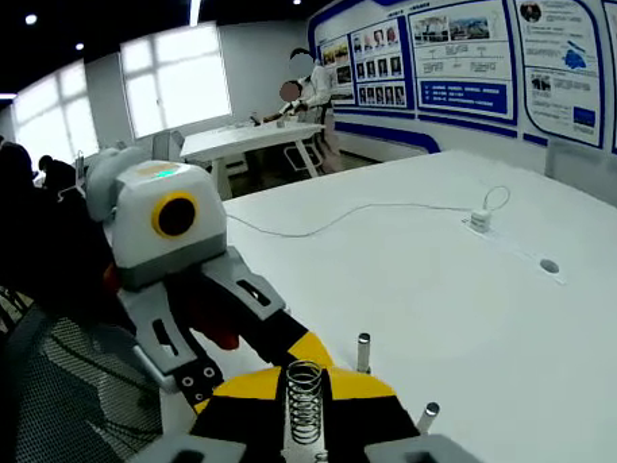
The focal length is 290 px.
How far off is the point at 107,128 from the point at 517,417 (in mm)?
5163

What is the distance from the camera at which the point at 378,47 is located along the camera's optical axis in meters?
2.84

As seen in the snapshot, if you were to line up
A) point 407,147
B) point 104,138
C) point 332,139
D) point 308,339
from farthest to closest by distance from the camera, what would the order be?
point 104,138, point 407,147, point 332,139, point 308,339

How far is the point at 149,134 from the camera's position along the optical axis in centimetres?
388.3

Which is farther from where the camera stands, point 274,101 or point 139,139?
point 274,101

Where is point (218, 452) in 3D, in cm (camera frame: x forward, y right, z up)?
(4.7, -2.0, -5.0)

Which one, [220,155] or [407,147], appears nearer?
[220,155]

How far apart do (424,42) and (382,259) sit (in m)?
2.80

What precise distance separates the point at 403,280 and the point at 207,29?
194.06 inches

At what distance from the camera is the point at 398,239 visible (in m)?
0.50

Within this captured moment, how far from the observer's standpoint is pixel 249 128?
2.95m

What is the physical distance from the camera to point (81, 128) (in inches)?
131.34

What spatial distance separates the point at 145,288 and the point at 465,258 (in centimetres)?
45.3

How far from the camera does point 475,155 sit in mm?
1024

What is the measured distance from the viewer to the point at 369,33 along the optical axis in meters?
2.85

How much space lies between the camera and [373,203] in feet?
2.19

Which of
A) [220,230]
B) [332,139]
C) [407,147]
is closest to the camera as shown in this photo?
[220,230]

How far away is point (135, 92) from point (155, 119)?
0.60 metres

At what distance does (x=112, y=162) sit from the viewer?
140 millimetres

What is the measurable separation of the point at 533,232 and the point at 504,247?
0.12m

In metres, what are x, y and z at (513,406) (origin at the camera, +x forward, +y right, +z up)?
(0.187, 0.205, -0.174)

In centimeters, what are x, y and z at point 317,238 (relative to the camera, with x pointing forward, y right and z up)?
(54.7, 1.8, -1.3)

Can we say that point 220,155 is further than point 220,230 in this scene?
Yes
